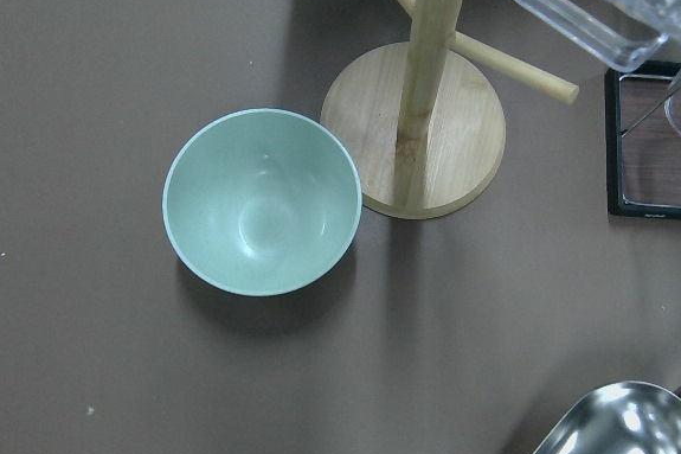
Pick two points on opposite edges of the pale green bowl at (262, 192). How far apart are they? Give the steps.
Real size ~ 13.3 cm
Opposite edges: (162, 202), (360, 202)
Size in pixels = 360 - 162 = 198 px
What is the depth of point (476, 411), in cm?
40.5
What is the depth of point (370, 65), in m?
0.450
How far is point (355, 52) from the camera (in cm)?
46.3
